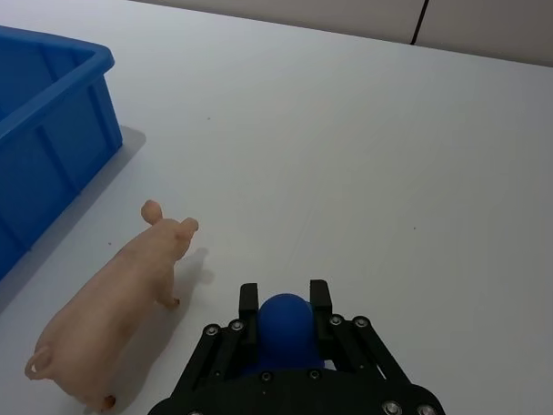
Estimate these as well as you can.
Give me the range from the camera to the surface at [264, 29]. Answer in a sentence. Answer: Looking through the camera, the surface at [264, 29] is about 0.428 m away.
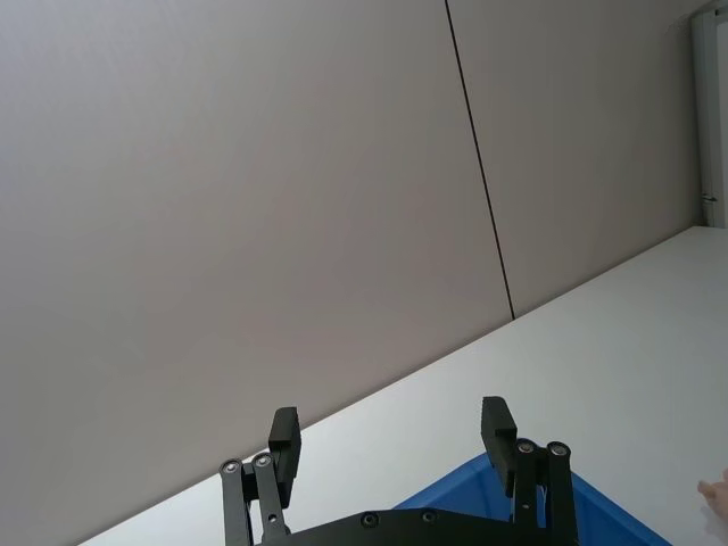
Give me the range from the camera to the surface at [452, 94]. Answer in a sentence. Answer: Looking through the camera, the surface at [452, 94] is about 0.580 m away.
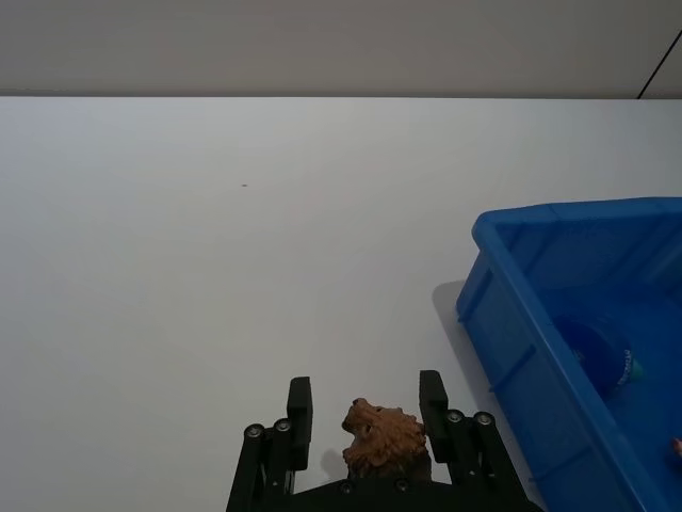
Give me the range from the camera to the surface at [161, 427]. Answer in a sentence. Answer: Looking through the camera, the surface at [161, 427] is about 0.187 m away.
